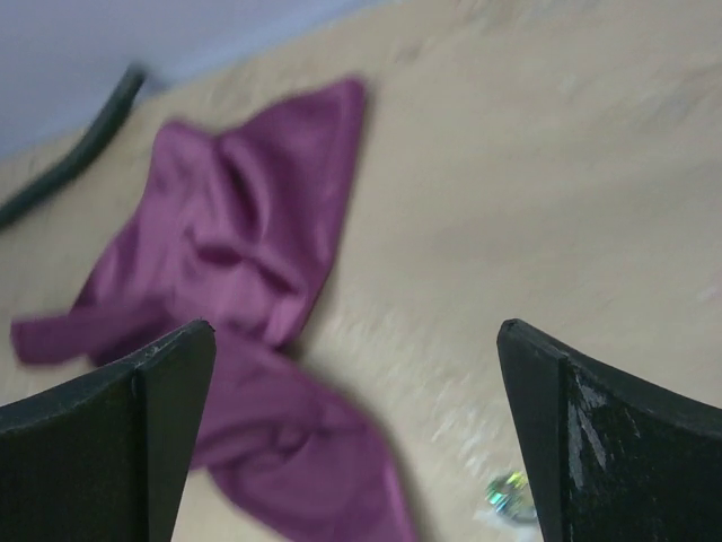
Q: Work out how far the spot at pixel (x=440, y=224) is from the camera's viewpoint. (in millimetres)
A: roughly 347 mm
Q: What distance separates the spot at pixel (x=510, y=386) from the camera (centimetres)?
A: roughly 14.2 cm
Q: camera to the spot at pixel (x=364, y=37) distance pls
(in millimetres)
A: roughly 439 mm
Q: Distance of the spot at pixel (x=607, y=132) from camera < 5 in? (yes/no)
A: no
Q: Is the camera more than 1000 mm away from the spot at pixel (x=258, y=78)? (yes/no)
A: no
